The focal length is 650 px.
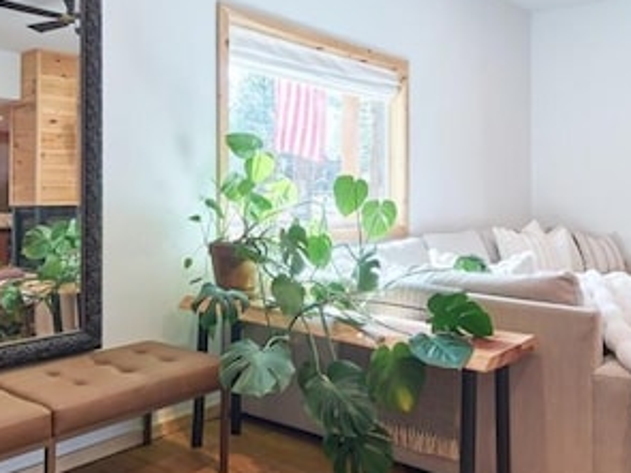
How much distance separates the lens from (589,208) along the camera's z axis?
6.07 meters

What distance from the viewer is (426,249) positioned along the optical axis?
4.34 metres

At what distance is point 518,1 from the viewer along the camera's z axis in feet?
19.3

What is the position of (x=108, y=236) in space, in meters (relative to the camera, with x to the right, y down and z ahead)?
(-0.90, -0.01, 2.82)

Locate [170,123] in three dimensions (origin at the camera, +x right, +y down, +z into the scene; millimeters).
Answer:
(-692, -547, 3037)

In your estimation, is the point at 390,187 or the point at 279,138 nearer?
the point at 279,138

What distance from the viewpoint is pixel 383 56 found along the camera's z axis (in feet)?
14.3

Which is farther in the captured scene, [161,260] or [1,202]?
[161,260]

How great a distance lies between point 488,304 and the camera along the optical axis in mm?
2500

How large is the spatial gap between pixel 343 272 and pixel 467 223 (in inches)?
107

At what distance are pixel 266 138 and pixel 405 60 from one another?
4.57ft

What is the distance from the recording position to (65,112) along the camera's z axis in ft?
8.56

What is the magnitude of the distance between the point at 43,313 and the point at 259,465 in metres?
1.09

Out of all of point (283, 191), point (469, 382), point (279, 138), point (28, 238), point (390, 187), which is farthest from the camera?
point (390, 187)

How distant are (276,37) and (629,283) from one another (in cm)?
224

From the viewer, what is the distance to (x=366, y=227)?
111 inches

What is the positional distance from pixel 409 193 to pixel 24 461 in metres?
2.98

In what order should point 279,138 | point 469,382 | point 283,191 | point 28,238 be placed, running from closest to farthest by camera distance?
point 469,382 → point 28,238 → point 283,191 → point 279,138

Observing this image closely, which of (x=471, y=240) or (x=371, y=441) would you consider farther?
(x=471, y=240)

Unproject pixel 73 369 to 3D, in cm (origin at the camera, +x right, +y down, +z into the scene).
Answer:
(-89, 48, 247)

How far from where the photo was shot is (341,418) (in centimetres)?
231

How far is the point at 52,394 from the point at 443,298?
1.34 metres

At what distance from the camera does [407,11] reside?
4591mm
